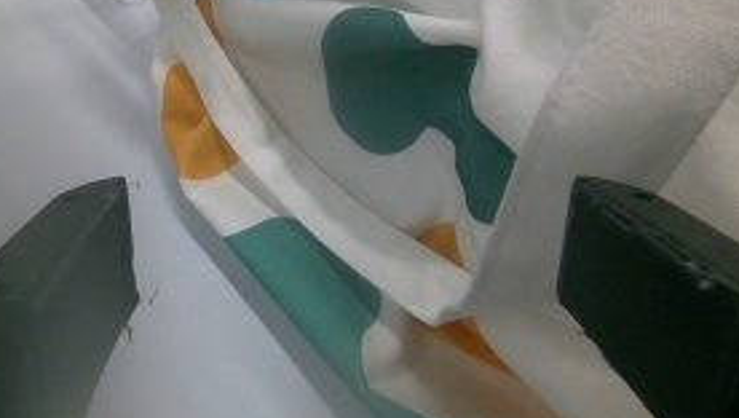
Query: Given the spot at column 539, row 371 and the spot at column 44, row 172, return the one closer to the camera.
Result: the spot at column 539, row 371
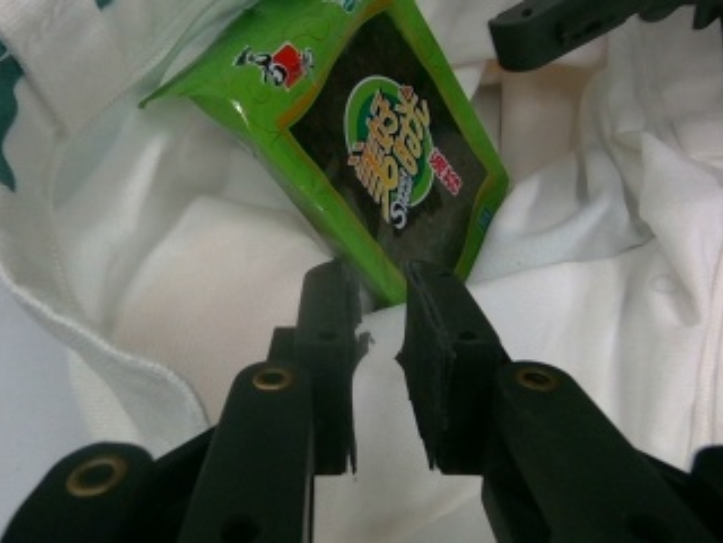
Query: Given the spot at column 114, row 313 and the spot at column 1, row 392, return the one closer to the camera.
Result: the spot at column 114, row 313
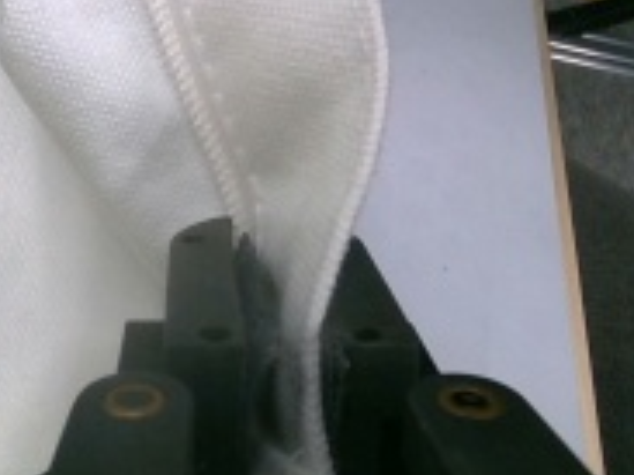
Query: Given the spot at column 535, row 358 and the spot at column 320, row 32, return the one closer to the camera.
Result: the spot at column 320, row 32
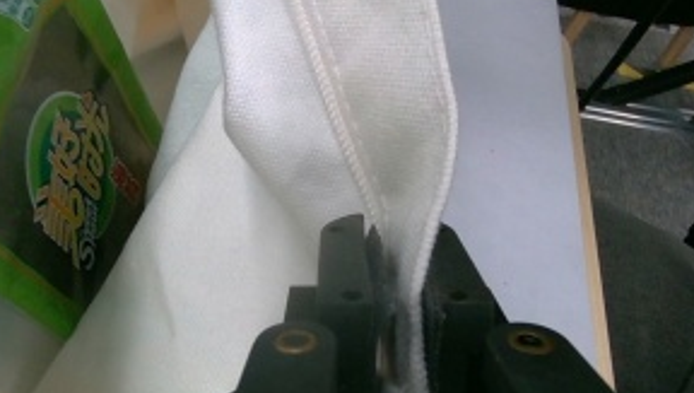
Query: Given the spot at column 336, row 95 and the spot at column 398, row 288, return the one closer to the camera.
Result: the spot at column 398, row 288
